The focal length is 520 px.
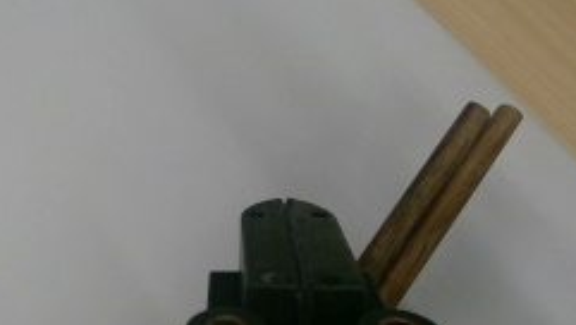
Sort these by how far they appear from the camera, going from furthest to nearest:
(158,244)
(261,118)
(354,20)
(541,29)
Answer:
(541,29), (354,20), (261,118), (158,244)

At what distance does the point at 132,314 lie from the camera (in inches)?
6.67

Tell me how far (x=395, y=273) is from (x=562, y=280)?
103mm

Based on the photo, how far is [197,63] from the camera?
21.0 cm

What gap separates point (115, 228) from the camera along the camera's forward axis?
0.181 metres

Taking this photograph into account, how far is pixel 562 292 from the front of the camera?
189 millimetres

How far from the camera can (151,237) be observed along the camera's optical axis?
181 mm

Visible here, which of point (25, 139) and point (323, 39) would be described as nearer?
point (25, 139)

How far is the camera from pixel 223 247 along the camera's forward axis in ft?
0.597

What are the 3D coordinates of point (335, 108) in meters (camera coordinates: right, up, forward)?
(0.018, 0.021, 0.208)

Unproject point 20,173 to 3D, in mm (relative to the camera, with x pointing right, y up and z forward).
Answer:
(-100, -4, 185)

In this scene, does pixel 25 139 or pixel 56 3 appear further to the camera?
pixel 56 3

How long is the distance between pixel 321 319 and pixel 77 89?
162mm

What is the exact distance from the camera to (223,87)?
0.207 m

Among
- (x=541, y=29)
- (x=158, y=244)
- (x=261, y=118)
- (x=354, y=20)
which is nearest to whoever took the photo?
(x=158, y=244)

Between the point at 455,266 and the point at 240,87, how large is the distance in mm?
104

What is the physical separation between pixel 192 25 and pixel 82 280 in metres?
0.112

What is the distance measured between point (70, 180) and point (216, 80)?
69mm

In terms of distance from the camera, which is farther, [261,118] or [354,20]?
[354,20]

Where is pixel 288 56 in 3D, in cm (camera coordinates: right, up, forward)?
(-0.1, 4.3, 21.5)

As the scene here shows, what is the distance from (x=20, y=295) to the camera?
0.168m

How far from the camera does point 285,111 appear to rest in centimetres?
20.6

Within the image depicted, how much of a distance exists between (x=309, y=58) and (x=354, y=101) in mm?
26
